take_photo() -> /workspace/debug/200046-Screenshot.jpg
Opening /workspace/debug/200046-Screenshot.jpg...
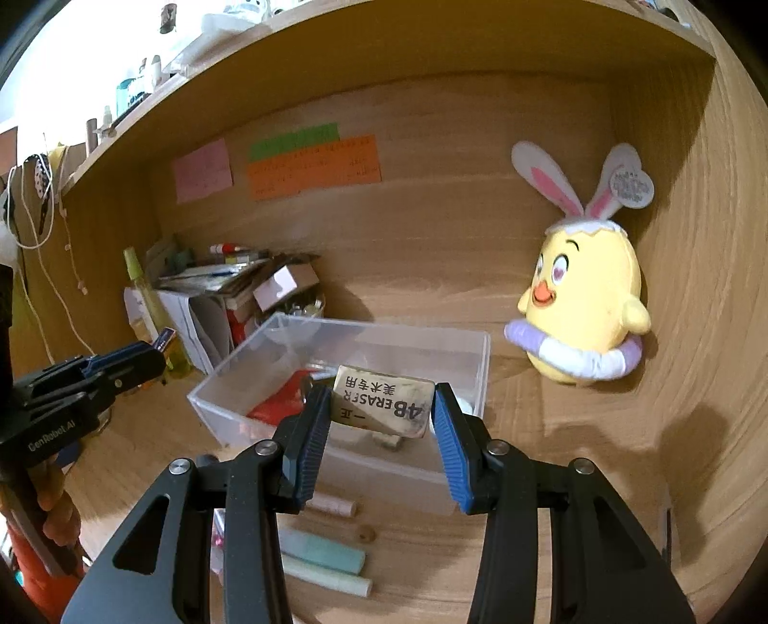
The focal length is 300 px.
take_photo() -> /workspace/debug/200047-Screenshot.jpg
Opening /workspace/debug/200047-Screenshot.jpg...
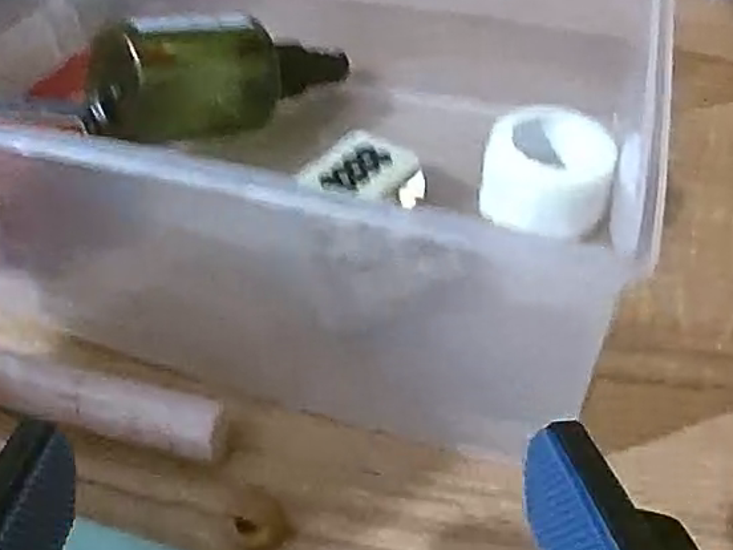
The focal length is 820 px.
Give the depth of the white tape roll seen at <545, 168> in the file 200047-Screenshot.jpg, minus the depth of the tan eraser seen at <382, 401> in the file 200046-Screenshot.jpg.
10.6 cm
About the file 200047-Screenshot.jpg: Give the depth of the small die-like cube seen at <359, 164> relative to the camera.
about 24.0 cm
